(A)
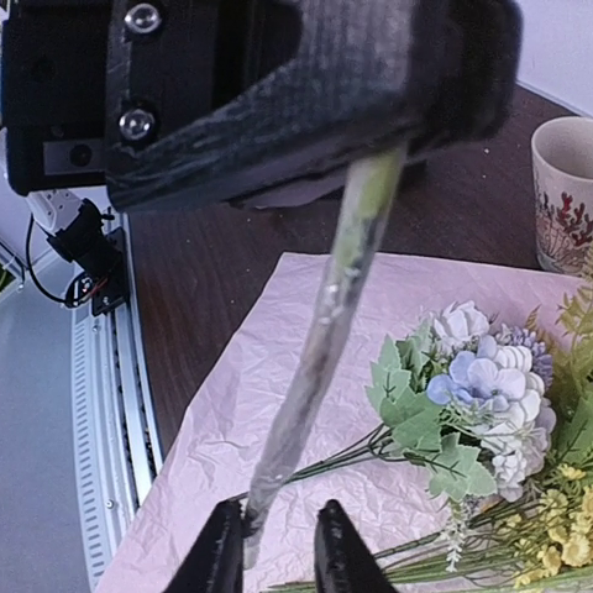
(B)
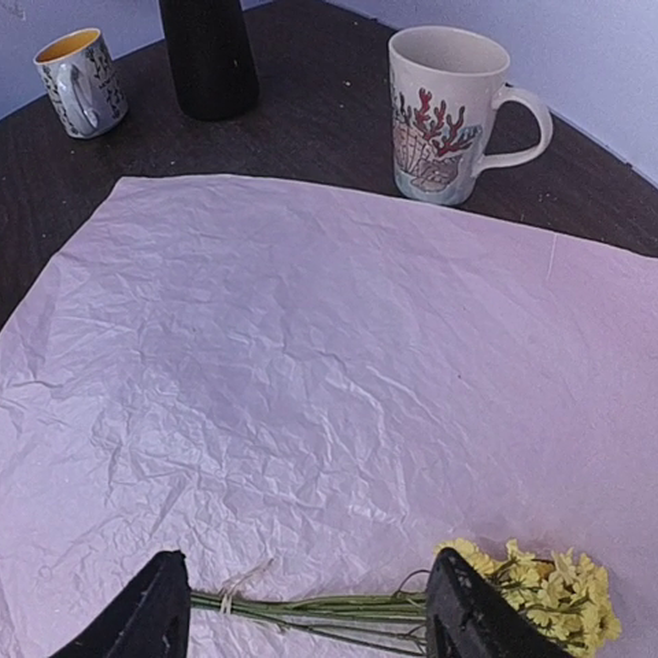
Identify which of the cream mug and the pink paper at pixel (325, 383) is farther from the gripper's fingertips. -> the cream mug
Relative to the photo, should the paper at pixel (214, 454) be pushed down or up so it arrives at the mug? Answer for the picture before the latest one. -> up
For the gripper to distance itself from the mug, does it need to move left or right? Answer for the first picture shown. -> left
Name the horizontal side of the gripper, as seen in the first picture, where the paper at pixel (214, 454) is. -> left
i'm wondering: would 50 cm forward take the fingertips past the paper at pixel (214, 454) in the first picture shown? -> yes
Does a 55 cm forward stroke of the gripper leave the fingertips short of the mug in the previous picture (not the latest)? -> no
